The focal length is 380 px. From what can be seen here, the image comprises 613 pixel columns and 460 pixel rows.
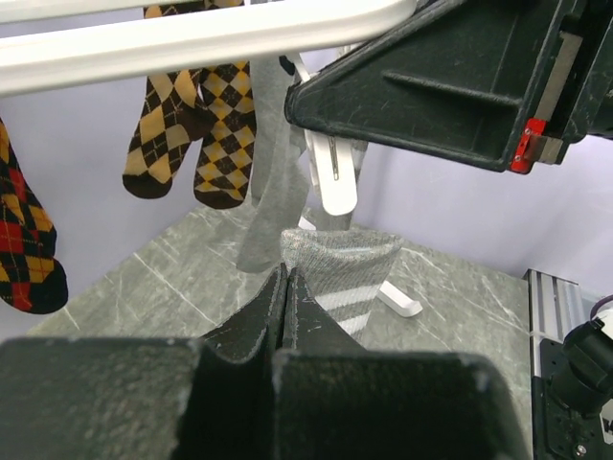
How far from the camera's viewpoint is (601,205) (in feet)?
2.150

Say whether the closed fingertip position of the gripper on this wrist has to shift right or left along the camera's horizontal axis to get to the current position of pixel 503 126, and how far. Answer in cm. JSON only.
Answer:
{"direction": "right", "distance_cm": 7.6}

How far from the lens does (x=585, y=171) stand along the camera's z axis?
63.8cm

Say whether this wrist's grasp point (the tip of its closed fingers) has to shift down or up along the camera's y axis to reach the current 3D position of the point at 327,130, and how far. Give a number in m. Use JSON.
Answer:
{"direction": "up", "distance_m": 0.054}

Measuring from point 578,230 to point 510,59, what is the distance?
72.0 cm

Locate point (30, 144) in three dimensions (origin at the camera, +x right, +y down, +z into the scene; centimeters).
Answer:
(-35.9, -11.5, 48.4)

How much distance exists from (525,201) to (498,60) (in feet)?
2.223

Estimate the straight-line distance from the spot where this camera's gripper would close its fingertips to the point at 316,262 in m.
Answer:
0.012

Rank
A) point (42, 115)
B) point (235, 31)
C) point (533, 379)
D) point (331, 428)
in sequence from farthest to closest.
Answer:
1. point (533, 379)
2. point (42, 115)
3. point (235, 31)
4. point (331, 428)

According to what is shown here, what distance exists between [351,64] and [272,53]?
2.7cm

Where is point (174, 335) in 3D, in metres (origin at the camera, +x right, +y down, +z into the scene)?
(-0.201, 0.159, 0.575)

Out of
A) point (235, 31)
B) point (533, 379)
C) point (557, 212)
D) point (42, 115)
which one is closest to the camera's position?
point (235, 31)

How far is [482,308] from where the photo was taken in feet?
2.230

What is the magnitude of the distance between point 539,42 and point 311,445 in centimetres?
14.3

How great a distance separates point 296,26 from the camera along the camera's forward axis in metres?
0.118

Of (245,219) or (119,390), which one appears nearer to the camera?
(119,390)

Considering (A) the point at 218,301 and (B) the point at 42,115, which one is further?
(A) the point at 218,301

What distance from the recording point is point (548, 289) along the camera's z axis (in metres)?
0.728

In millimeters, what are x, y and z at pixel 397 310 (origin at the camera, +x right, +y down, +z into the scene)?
(161, 136, 650)

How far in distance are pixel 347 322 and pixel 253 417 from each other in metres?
0.127

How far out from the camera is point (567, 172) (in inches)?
25.60

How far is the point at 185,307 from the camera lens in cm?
62.0

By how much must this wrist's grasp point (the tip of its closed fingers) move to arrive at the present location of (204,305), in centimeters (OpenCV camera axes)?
(-16.3, 10.4, 47.9)

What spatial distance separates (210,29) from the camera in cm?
11.4

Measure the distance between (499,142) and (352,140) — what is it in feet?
0.171

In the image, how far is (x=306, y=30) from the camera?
4.71 inches

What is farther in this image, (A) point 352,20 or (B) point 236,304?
(B) point 236,304
